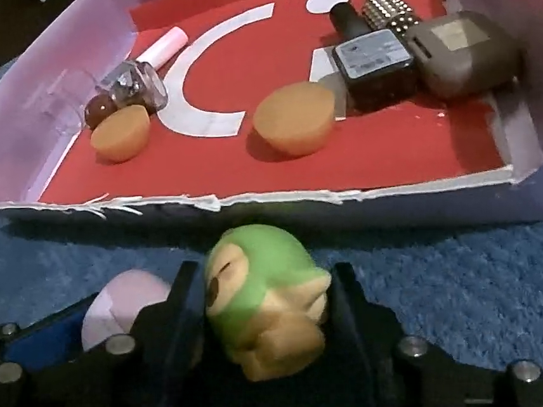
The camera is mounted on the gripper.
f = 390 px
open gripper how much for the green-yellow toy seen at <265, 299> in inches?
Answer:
1.4 in.
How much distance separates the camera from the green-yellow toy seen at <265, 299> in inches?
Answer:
3.9 in.
